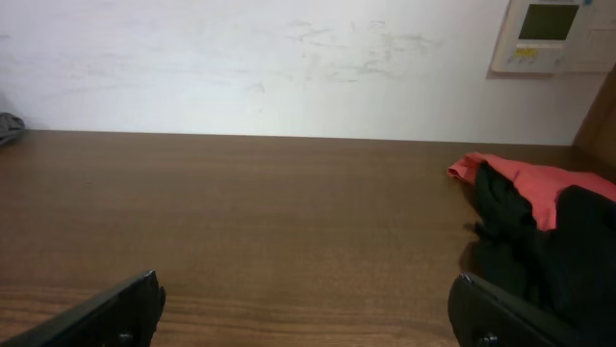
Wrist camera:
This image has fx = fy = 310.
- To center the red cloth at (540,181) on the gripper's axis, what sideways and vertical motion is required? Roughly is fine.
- Right by 30 centimeters and down by 10 centimeters
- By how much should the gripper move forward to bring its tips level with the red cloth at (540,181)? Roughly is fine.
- About 29 centimeters
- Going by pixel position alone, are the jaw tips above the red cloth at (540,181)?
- No
